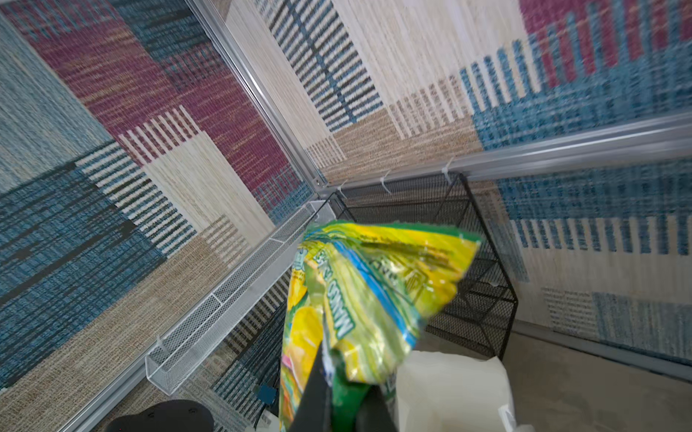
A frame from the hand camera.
1. Please identify which of the spot at (x=200, y=139) and the spot at (x=262, y=125) is nearest the camera. Tell me briefly.
Should be the spot at (x=200, y=139).
2. distance from camera to the spot at (x=592, y=96)? Answer in a sentence.
That's 27.4 cm.
3. How far is the spot at (x=599, y=234) from me, looking through this camera? Answer in a sentence.
Its depth is about 36.5 cm.
4. am i right that the spot at (x=118, y=264) is further from camera than the spot at (x=538, y=172)
Reply YES or NO.
YES.
5. How far off is the spot at (x=632, y=231) from whoever took this picture? Tell me briefly.
Roughly 33.9 cm from the viewpoint.
